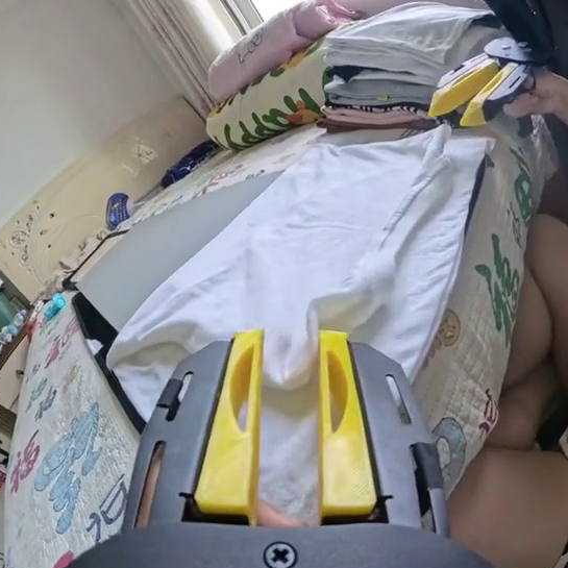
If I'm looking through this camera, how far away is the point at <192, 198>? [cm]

approximately 151.7 centimetres

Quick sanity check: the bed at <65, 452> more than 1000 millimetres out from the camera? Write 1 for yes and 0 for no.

0

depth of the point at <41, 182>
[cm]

approximately 249.0 centimetres

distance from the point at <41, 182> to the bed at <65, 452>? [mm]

approximately 3383 millimetres

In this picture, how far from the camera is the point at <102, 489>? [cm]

approximately 31.8 centimetres

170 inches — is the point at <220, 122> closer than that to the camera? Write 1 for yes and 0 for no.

1

